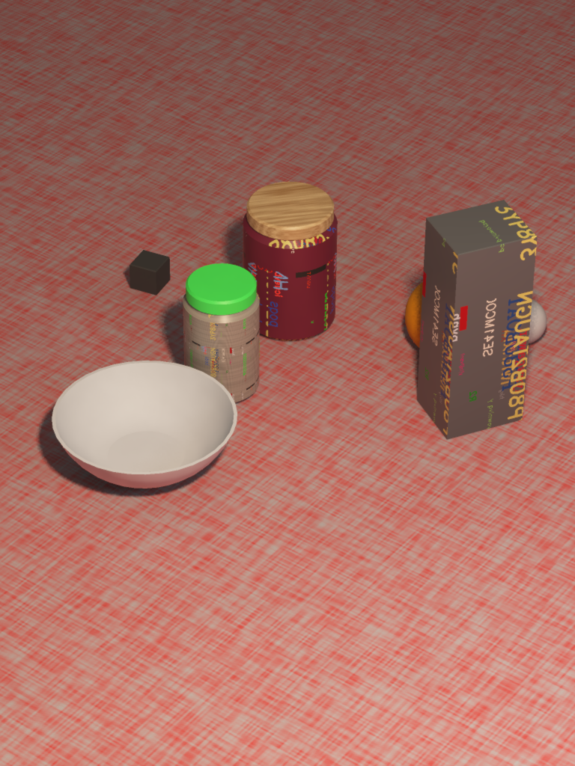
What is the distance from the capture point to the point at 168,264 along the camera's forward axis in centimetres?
237.8

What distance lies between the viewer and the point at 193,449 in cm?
218.0

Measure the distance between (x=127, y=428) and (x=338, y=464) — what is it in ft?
0.626

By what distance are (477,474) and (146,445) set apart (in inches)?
11.42

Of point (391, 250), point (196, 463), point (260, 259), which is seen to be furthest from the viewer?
point (391, 250)

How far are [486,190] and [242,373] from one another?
433 millimetres

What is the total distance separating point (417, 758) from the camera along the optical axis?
1892mm

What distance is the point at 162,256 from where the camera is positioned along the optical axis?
7.798 ft

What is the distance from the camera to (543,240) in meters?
2.454

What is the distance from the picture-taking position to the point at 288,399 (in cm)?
224.7

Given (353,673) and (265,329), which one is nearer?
(353,673)

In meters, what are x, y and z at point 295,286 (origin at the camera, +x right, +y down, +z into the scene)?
(0.007, -0.088, 2.273)

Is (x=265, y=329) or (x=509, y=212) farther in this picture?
(x=265, y=329)

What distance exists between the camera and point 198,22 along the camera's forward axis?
2.798 m

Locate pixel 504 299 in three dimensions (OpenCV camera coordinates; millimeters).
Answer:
(185, -71, 2132)

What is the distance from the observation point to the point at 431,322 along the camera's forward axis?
2.170 meters

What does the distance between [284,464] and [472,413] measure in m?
0.172

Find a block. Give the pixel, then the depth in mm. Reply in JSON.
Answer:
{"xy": [150, 272], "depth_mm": 2360}

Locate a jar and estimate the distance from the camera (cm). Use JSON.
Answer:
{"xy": [223, 327], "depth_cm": 218.0}
